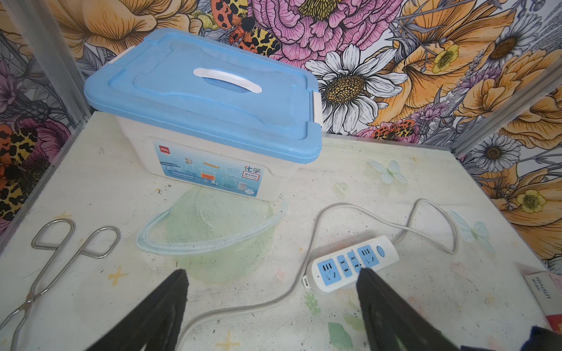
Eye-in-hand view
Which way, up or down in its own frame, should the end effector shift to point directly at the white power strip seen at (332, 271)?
down
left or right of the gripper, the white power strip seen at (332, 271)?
right
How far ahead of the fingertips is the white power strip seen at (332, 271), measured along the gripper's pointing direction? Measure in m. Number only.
0.166
